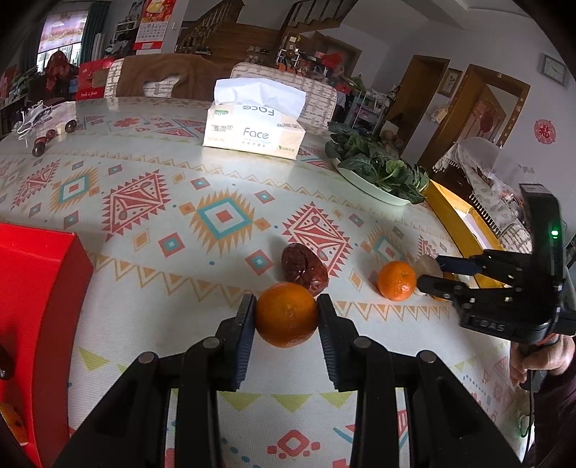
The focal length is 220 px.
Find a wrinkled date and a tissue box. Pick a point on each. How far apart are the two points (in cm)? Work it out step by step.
Wrinkled date: at (302, 269), depth ≈ 14.7 cm
Tissue box: at (255, 129), depth ≈ 25.9 cm
Offset across the image ≈ 17.3 cm
Depth offset = 25.9 − 14.7 = 11.2 cm
Total distance = √(offset across the image² + depth offset²) = √(17.3² + 11.2²) = 20.6 cm
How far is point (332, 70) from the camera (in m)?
2.179
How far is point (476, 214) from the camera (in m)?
0.447
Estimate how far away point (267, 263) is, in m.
0.169
